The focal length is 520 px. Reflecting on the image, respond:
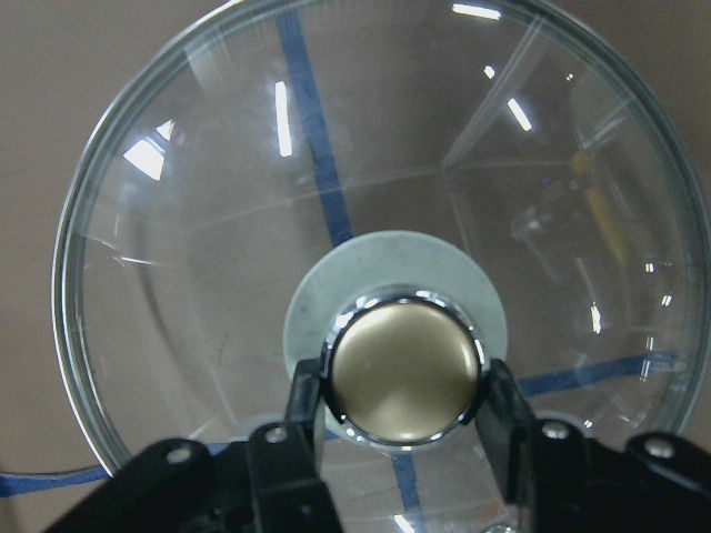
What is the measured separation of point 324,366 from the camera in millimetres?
142

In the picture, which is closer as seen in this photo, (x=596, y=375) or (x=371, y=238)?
(x=371, y=238)

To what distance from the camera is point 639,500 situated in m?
0.10

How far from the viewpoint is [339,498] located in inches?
10.76

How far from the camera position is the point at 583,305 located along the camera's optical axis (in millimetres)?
245

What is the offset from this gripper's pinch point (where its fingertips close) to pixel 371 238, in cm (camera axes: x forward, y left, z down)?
(0.1, 0.9, -4.7)

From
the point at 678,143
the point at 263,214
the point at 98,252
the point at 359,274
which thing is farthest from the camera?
the point at 263,214

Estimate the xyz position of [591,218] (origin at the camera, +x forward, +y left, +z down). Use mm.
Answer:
(237, -104, -21)

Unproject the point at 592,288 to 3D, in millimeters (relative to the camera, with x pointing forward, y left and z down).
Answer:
(243, -107, 11)

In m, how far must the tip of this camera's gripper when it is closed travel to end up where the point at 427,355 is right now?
0.03

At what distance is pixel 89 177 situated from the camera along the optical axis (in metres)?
0.18

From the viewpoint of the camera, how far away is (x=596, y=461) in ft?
0.33

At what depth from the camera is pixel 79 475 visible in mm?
278

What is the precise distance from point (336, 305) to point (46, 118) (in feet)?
0.60

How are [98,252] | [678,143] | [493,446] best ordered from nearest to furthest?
[493,446] → [678,143] → [98,252]

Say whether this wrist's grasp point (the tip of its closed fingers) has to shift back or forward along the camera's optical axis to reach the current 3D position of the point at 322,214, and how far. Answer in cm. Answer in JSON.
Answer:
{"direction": "forward", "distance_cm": 8.7}

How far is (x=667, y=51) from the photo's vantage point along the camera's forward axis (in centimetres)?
22.9

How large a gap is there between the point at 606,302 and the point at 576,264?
23 millimetres

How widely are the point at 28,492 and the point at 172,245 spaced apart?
0.550 ft

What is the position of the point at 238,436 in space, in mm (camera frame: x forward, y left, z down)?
(259, 63, 86)

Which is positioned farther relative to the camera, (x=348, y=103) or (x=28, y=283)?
(x=28, y=283)

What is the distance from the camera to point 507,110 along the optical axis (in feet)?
0.77

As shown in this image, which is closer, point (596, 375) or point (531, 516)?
point (531, 516)

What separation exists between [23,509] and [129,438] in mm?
109

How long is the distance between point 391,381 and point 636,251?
0.15 metres

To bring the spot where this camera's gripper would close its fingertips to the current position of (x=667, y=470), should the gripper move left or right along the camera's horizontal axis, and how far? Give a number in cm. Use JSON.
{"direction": "right", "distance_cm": 4.5}

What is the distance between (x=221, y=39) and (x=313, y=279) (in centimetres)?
10.8
